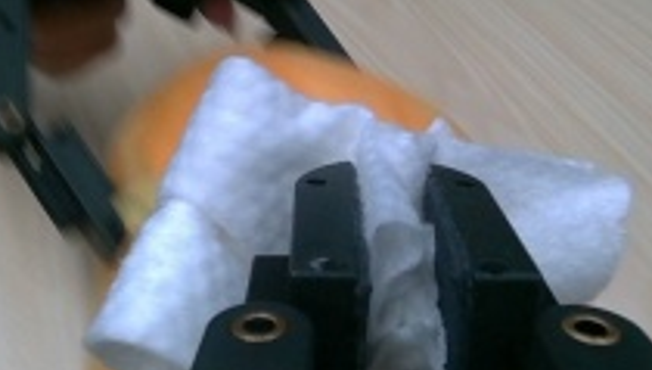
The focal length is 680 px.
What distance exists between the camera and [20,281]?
0.237m

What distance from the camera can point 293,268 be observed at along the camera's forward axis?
7.4cm

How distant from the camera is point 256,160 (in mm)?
109

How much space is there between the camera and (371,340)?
0.086m

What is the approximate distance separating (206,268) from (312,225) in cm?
2.0

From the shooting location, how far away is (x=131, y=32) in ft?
1.134

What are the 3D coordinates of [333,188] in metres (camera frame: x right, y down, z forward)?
(0.001, 0.000, 0.094)

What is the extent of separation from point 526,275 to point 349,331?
2.0 cm

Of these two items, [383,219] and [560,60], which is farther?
[560,60]

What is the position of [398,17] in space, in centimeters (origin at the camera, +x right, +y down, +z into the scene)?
(3.9, -9.1, 36.4)

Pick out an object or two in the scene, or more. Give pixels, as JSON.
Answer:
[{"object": "folded white wipe", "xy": [280, 181]}, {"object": "orange toy", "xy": [156, 129]}]

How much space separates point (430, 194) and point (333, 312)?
33 mm

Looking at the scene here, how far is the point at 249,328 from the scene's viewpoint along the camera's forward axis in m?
0.070

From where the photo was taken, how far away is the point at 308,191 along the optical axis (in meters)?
0.094

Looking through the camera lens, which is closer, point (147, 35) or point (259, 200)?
point (259, 200)

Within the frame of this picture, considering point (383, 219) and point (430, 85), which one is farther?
point (430, 85)

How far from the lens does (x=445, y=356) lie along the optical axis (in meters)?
0.085

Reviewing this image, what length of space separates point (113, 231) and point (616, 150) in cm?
23.0
